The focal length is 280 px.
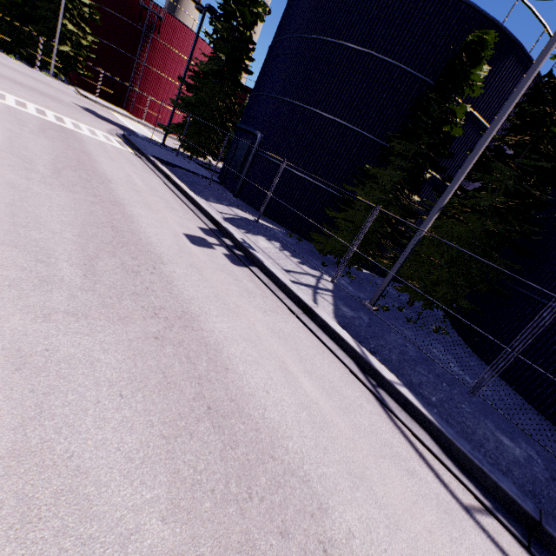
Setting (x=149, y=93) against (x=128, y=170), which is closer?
(x=128, y=170)

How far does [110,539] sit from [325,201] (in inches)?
586

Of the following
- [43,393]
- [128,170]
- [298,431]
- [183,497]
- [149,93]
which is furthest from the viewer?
[149,93]

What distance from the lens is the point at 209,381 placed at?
371 centimetres

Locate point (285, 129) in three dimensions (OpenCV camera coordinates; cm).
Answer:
(41, -826, 1541)

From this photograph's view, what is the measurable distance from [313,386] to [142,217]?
247 inches

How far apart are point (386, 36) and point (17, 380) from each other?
17.4 m

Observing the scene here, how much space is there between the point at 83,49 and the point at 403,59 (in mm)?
36735

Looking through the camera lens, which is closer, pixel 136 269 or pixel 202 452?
pixel 202 452

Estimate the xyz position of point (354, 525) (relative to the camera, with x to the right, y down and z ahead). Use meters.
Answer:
(0.81, 2.61, 2.94)

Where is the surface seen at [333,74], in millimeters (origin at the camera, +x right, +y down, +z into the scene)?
(2752, -10162, 13867)

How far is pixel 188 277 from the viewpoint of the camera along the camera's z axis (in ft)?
19.4

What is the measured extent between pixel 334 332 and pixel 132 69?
42.9 m

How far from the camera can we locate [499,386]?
9.02 meters

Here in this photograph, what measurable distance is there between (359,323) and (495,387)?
16.2 feet

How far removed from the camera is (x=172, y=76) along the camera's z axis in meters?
35.8

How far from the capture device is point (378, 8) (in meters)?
12.7

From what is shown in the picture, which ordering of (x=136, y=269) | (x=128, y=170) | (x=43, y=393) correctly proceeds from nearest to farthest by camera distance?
(x=43, y=393) < (x=136, y=269) < (x=128, y=170)

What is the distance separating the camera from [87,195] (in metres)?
7.21

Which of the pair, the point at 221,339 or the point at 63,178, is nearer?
the point at 221,339

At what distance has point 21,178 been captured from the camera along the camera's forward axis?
20.6 feet

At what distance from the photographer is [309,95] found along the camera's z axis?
47.8 feet

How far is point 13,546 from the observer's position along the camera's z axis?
1780 millimetres
